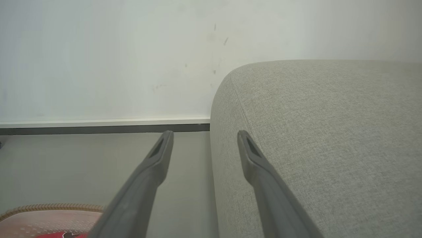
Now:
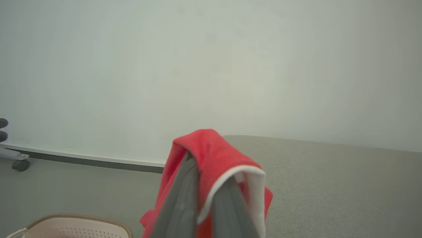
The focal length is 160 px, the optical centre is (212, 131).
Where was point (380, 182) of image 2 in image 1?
out of view
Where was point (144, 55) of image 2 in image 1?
out of view
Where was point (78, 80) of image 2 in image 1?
out of view
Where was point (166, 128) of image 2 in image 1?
[153, 67]
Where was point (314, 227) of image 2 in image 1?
out of view
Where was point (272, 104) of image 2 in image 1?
[312, 7]
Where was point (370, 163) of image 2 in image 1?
out of view
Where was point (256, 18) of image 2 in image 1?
out of view
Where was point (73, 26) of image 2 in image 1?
out of view
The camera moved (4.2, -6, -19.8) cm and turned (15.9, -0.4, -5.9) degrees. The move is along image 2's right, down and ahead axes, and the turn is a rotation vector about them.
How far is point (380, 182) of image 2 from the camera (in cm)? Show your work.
Match in image 1: out of view, so can't triangulate
Depth by eye ≈ 37.6 cm
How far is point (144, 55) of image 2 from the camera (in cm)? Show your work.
Match in image 1: out of view, so can't triangulate
Depth by eye ≈ 60.6 cm
